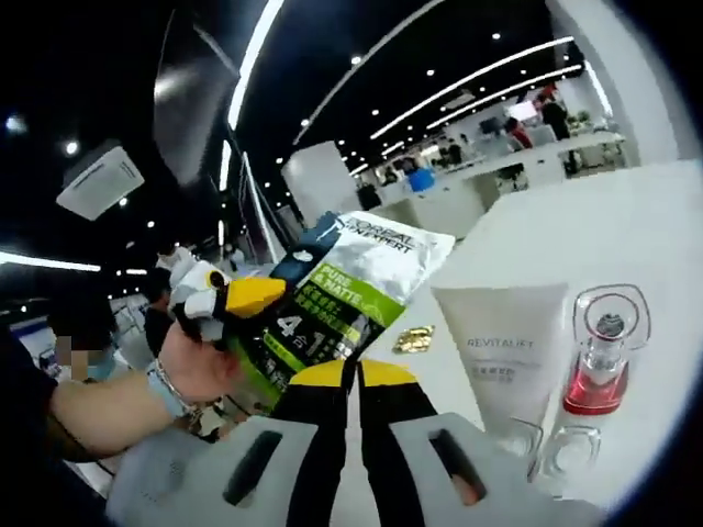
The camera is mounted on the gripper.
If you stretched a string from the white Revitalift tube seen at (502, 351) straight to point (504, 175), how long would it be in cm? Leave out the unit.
378.5

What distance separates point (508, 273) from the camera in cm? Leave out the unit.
37.8

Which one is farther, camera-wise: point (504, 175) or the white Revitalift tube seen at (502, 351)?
point (504, 175)

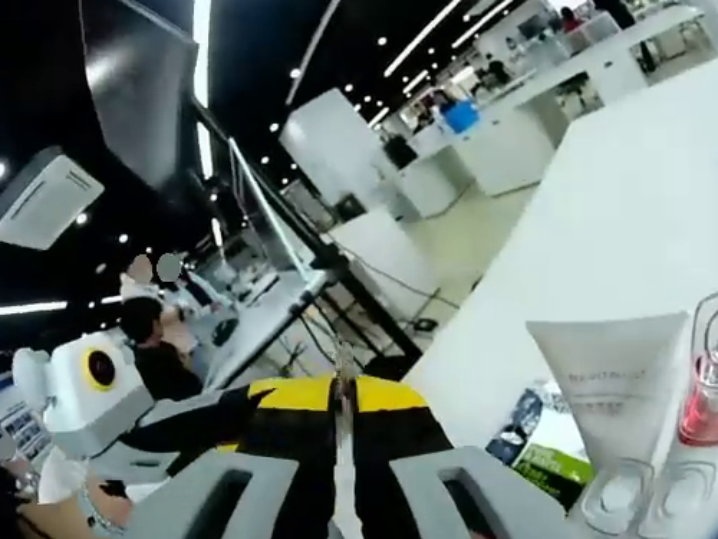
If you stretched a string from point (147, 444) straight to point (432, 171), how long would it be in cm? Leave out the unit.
371.2

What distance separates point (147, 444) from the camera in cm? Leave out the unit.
11.9

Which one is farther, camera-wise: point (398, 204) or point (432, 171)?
point (398, 204)

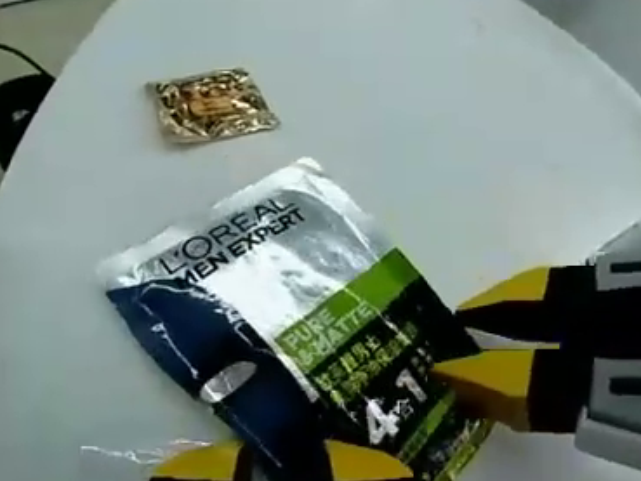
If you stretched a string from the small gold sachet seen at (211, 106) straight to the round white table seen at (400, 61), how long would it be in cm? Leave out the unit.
17.8

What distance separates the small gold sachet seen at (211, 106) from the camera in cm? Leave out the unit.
19.2

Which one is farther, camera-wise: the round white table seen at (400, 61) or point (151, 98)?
round white table seen at (400, 61)

